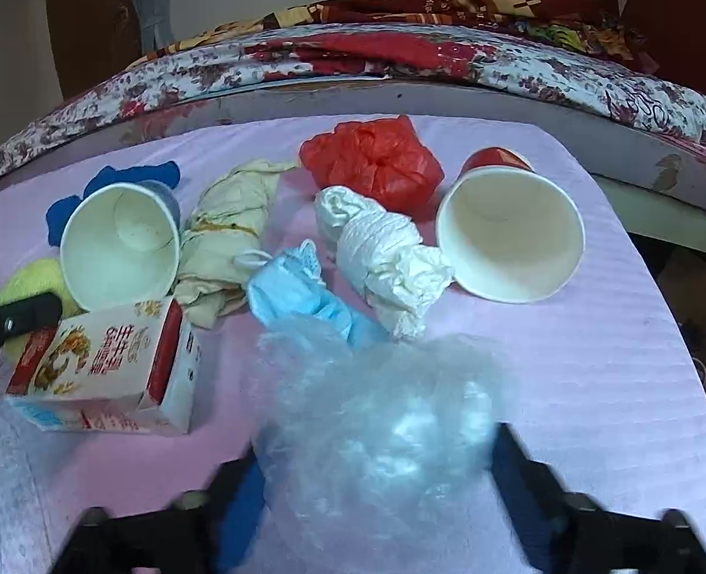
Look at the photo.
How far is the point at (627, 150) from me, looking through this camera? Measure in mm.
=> ~402 mm
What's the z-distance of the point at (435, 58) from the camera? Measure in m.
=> ~0.393 m
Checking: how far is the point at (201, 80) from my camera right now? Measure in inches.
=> ~17.3 in
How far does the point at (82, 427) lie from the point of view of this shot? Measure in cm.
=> ~13.3 cm
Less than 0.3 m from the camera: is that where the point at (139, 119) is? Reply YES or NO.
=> NO
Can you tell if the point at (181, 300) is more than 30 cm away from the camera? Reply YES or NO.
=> NO
